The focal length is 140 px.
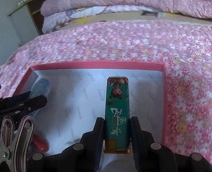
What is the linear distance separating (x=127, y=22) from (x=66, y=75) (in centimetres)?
31.0

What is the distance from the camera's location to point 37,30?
1236mm

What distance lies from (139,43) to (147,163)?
0.977ft

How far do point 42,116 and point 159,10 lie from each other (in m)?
0.61

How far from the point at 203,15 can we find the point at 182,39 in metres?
0.24

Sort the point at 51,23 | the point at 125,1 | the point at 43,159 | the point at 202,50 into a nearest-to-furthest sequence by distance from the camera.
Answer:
the point at 43,159, the point at 202,50, the point at 125,1, the point at 51,23

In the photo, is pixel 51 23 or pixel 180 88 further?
pixel 51 23

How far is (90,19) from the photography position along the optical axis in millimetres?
612

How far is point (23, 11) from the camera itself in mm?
1080

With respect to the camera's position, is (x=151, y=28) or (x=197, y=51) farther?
(x=151, y=28)

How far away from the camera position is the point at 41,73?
286mm

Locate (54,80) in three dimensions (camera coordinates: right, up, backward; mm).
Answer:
(-108, 11, -268)

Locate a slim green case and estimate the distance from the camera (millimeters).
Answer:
(117, 107), 120 millimeters

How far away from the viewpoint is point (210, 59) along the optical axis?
0.735 feet

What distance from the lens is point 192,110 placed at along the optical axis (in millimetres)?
153

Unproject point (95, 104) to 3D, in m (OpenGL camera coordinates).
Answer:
(-0.017, -0.029, -0.207)

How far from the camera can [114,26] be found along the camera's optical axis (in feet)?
1.38

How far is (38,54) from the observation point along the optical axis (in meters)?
0.42
